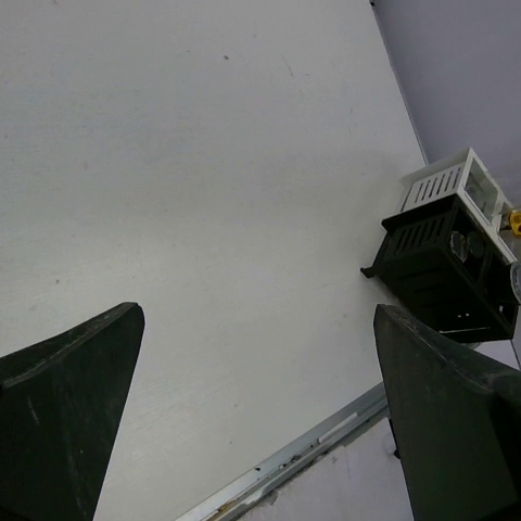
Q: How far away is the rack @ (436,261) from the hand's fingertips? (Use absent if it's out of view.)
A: Roughly 44.9 cm.
